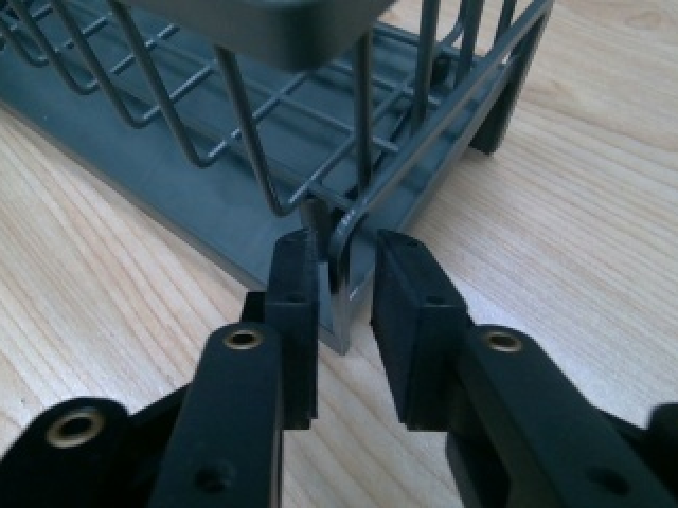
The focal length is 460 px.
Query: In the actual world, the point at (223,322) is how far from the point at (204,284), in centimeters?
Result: 1.6 cm
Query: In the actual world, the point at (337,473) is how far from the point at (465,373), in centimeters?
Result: 6.5 cm
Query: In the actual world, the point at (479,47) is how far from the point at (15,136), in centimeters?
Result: 20.7 cm
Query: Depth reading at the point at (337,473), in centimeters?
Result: 11.8 cm
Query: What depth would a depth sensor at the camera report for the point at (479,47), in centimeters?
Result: 20.0 cm
